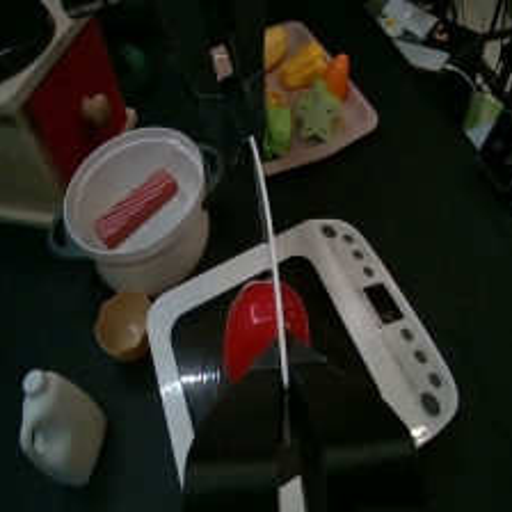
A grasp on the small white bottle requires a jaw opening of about 5 cm.
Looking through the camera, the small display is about 23 cm away.
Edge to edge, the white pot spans 11 cm.
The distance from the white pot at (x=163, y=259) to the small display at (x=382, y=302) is 15 cm.
